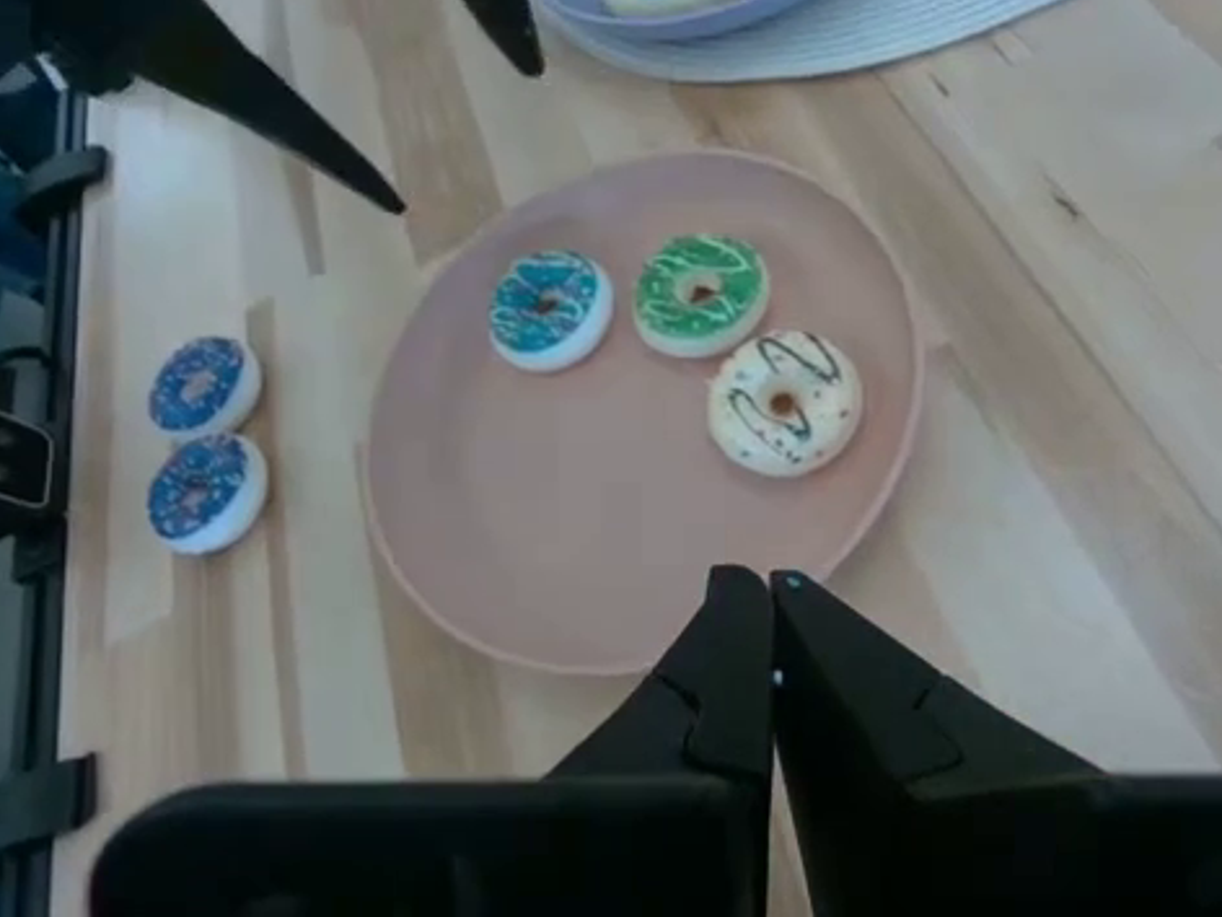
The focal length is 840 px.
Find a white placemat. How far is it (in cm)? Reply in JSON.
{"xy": [866, 24], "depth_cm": 35.0}
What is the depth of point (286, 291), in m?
0.389
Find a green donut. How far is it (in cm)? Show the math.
Location: (702, 283)
Edge pixels: (635, 296), (767, 296)
Size in pixels = 767 − 635 = 132 px
True size ≈ 4.6 cm
Distance from the camera = focal length × true size / size in pixels = 840 × 4.6 / 132 = 29.3 cm
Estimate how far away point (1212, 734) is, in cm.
21.3
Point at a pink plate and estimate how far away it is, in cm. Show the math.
Location: (560, 498)
Edge pixels: (375, 540), (898, 278)
Size in pixels = √((898 − 375)² + (540 − 278)²) = 585 px
True size ≈ 19.3 cm
Distance from the camera = focal length × true size / size in pixels = 840 × 19.3 / 585 = 27.7 cm
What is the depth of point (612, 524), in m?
0.279
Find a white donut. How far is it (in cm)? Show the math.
Location: (783, 413)
Edge pixels: (710, 404), (860, 404)
Size in pixels = 860 − 710 = 150 px
True size ≈ 4.7 cm
Distance from the camera = focal length × true size / size in pixels = 840 × 4.7 / 150 = 26.3 cm
